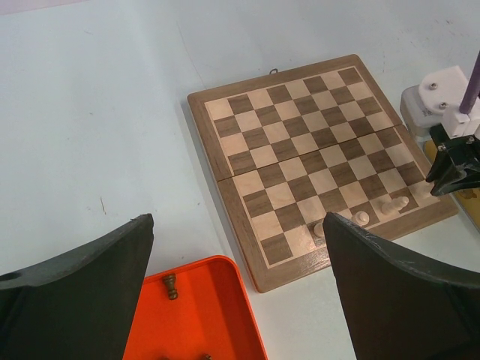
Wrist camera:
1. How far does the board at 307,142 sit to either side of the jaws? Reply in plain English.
I'd say 9.2cm to the right.
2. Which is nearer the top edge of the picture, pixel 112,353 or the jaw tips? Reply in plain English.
The jaw tips are nearer the top of the picture than pixel 112,353.
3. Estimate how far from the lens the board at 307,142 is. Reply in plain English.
Roughly 40.3cm.
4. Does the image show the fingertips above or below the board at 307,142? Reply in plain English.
In the image, the fingertips are below the board at 307,142.
